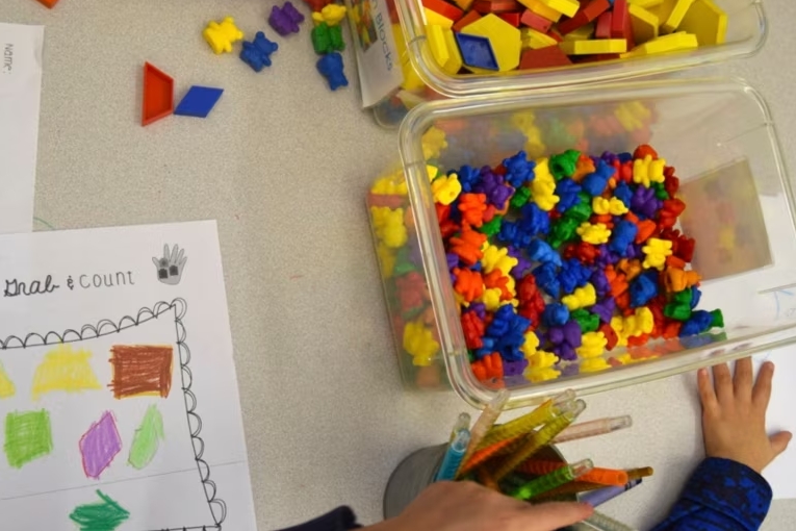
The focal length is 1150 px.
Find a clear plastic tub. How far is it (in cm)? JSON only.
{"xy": [713, 218], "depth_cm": 77.9}
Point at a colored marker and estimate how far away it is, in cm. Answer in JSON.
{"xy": [539, 438], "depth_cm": 60.9}
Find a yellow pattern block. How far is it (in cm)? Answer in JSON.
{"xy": [665, 45], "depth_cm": 73.8}
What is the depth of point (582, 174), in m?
0.764
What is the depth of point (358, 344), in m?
0.725
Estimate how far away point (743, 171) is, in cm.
77.1
